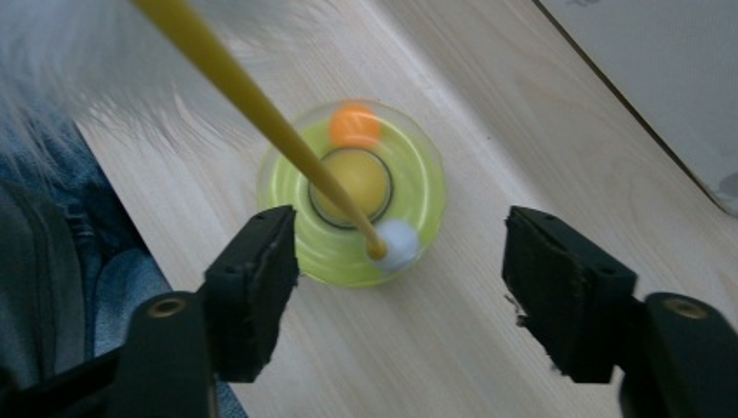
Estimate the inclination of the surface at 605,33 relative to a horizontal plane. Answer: 88°
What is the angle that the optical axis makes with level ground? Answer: 79°
